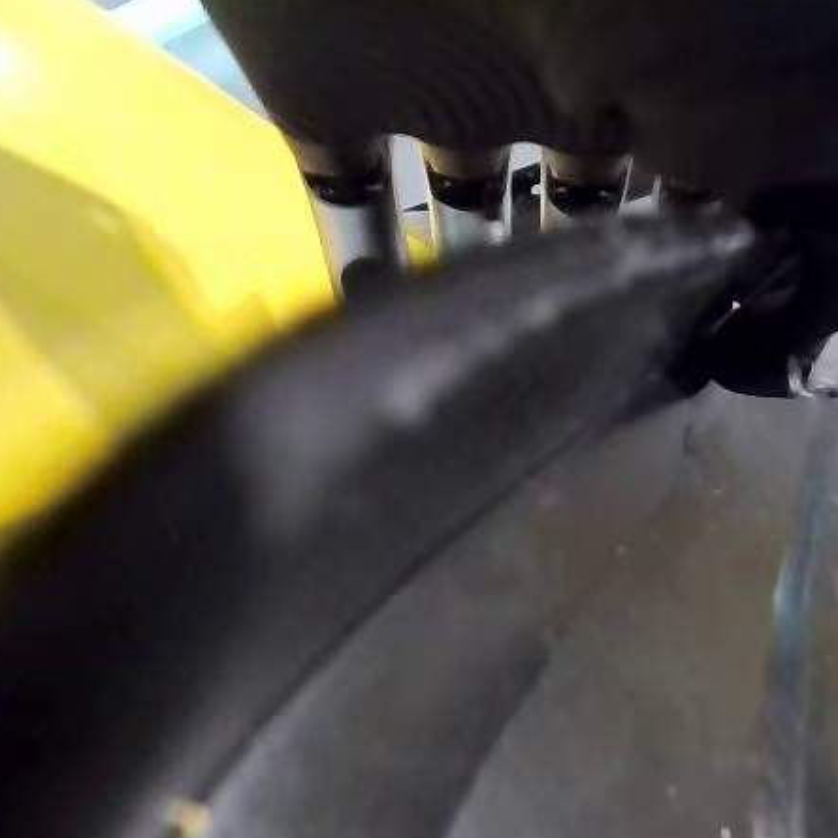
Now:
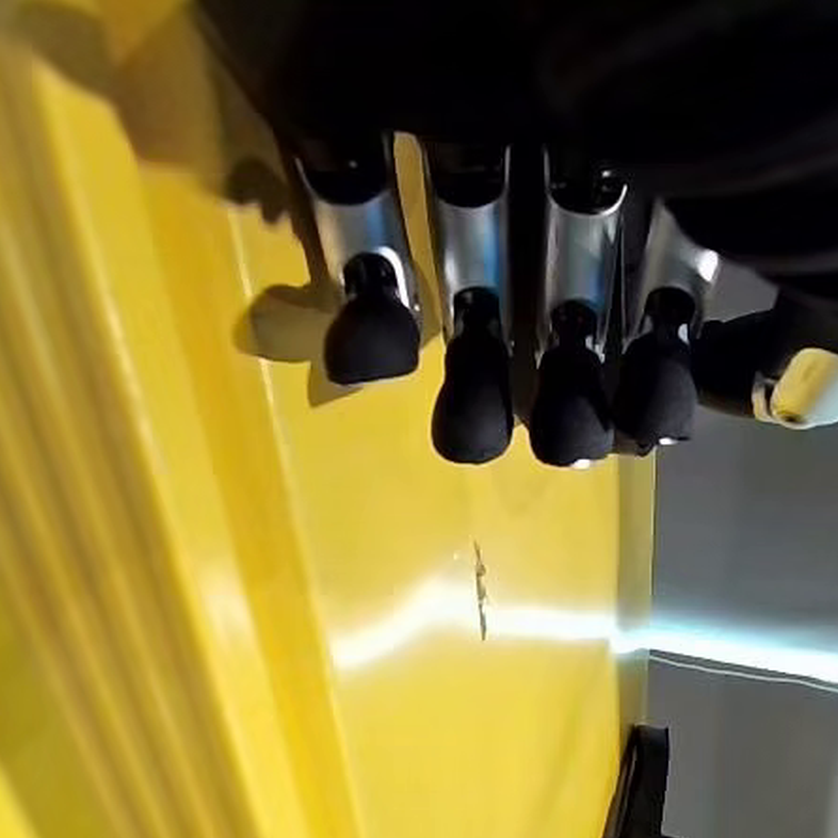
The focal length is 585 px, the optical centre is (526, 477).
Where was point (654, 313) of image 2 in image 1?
moved
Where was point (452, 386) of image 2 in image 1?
moved
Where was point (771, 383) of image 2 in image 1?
on the gripper
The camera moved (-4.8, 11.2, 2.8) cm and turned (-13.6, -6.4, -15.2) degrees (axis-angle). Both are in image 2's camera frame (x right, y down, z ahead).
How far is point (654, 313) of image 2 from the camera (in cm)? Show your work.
Match in image 1: it moved, so can't triangulate
Depth by eye ≈ 10.8 cm
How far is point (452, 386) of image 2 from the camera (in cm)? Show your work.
Match in image 1: it moved, so can't triangulate
Depth by eye ≈ 10.1 cm
